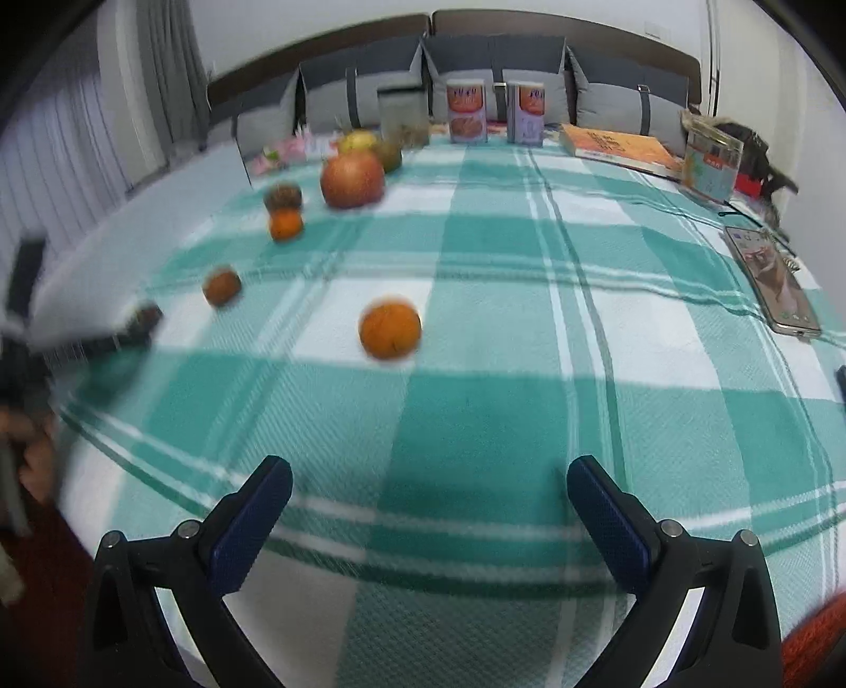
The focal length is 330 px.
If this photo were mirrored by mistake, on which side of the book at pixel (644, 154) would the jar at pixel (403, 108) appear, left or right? right
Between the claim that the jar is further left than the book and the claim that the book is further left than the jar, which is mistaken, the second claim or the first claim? the second claim
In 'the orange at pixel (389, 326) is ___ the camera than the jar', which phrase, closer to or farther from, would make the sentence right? closer to
